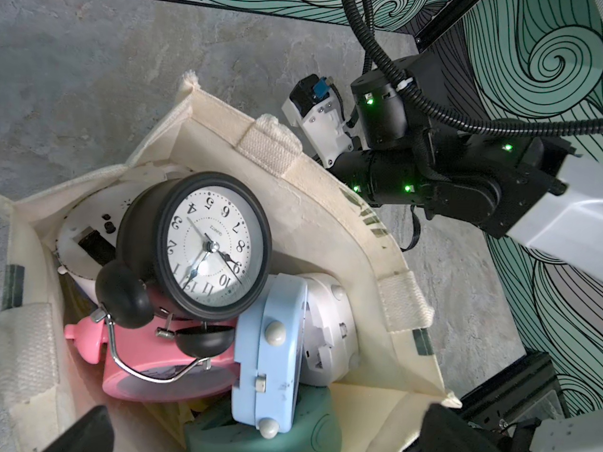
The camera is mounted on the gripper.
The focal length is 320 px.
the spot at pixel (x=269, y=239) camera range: 21.0 cm.
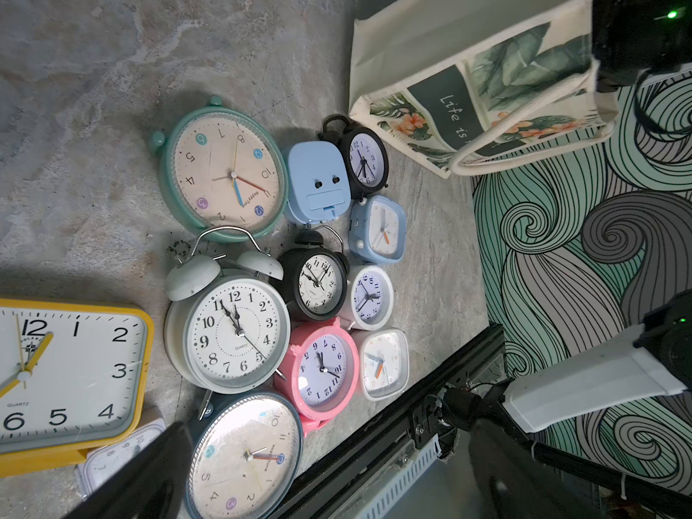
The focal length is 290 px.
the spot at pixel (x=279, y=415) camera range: 30.8 cm.
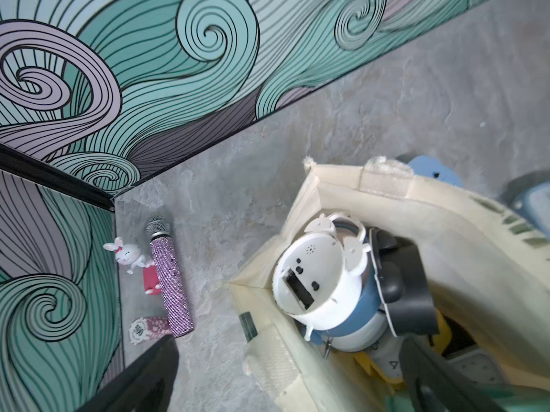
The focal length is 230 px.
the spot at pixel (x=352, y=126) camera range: 49.0 cm.
